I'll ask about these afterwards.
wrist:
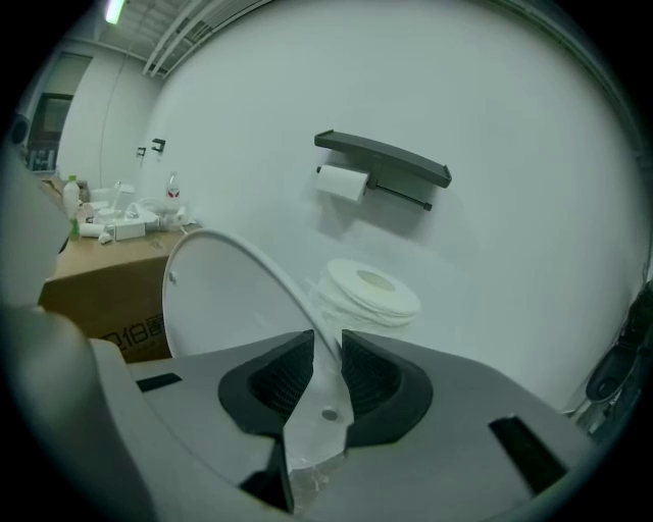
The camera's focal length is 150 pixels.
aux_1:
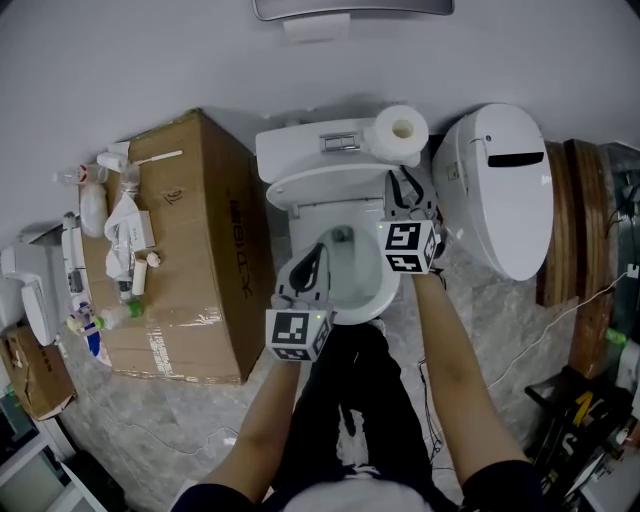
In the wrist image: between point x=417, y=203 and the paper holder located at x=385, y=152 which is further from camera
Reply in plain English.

Point x=417, y=203 is farther.

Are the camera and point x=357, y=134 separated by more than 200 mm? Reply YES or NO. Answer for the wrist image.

YES

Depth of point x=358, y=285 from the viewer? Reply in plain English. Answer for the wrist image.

The camera is 127 mm from point x=358, y=285.

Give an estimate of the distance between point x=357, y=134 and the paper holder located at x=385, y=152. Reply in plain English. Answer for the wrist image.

Roughly 135 mm.

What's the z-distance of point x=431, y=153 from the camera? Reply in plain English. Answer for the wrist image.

Roughly 271 mm from the viewpoint.

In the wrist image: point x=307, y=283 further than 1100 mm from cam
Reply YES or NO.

NO

